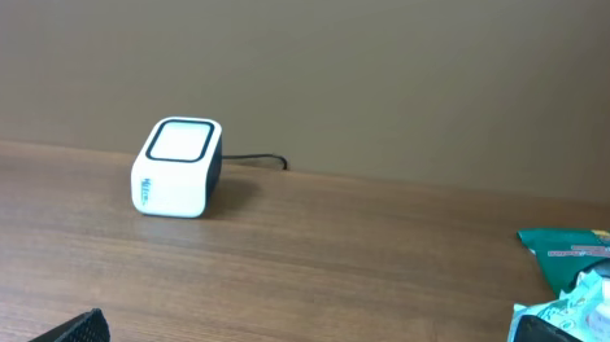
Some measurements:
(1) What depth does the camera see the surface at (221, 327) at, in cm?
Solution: 34.9 centimetres
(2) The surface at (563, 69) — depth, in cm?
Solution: 54.1 centimetres
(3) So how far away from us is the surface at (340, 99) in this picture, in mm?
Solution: 602 millimetres
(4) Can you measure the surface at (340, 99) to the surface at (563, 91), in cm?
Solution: 29.7 centimetres
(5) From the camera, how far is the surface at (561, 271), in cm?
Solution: 42.3 centimetres
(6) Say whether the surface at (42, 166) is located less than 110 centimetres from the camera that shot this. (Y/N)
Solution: Y
